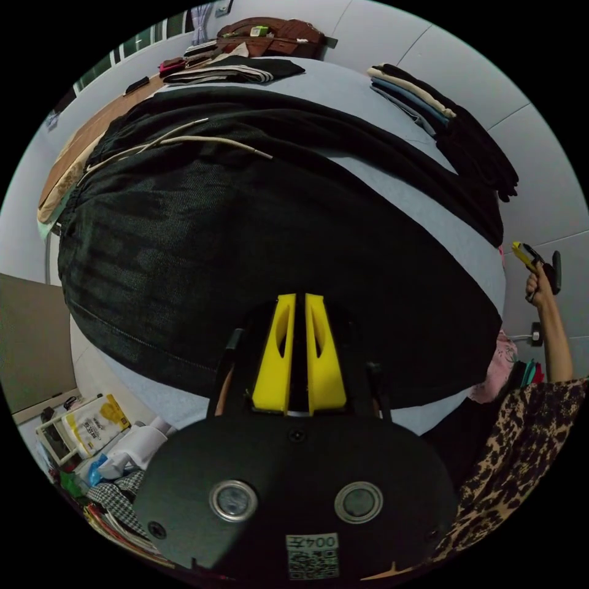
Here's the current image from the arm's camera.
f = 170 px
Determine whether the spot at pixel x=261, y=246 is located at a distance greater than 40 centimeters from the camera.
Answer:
No
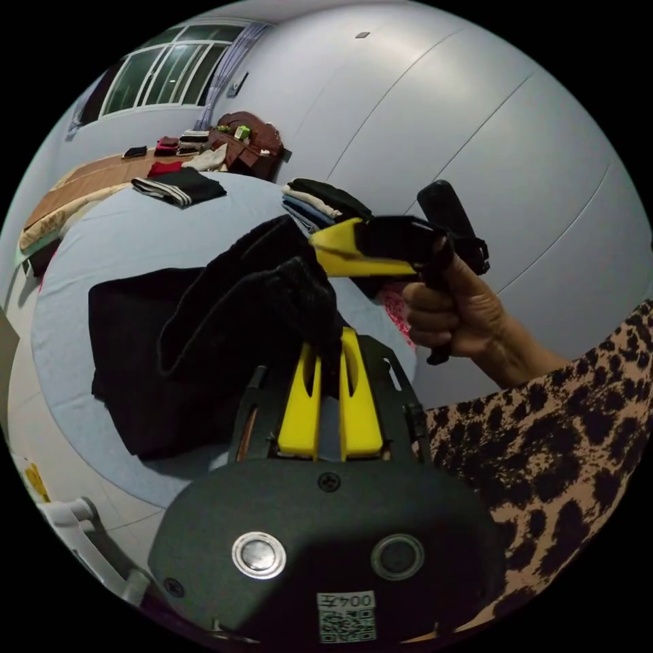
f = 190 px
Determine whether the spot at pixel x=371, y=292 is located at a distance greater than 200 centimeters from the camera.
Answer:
No
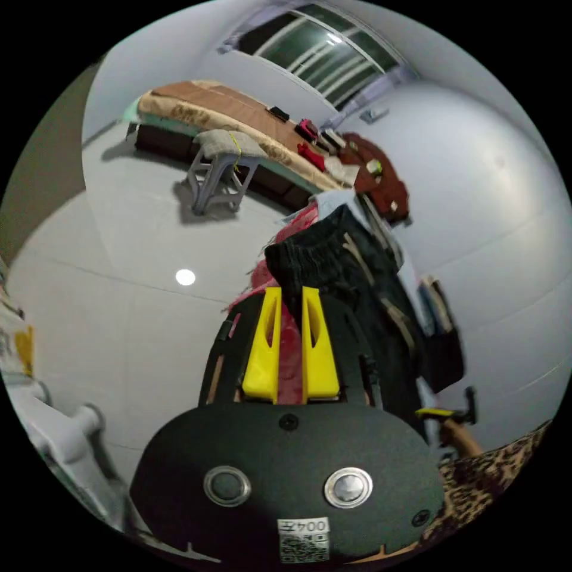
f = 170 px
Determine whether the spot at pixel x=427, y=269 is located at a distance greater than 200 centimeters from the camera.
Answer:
No
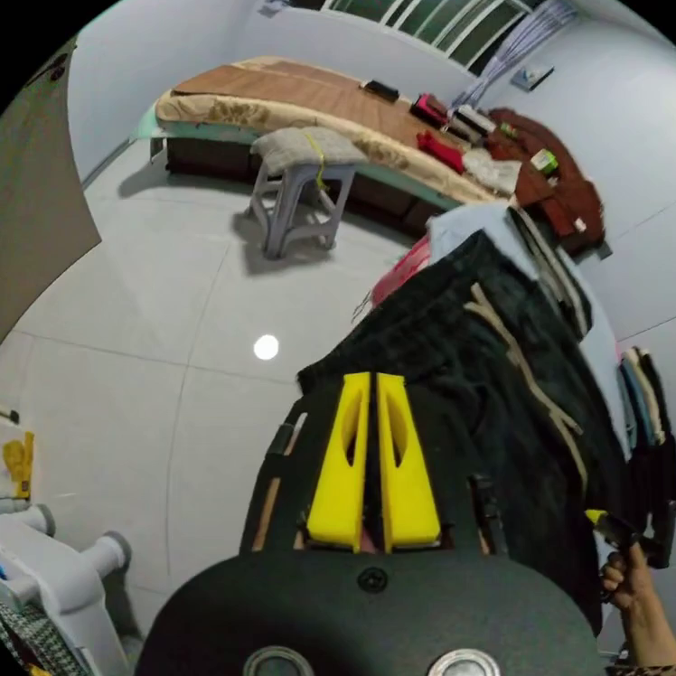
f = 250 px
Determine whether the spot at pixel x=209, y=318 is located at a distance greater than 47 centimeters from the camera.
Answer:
Yes
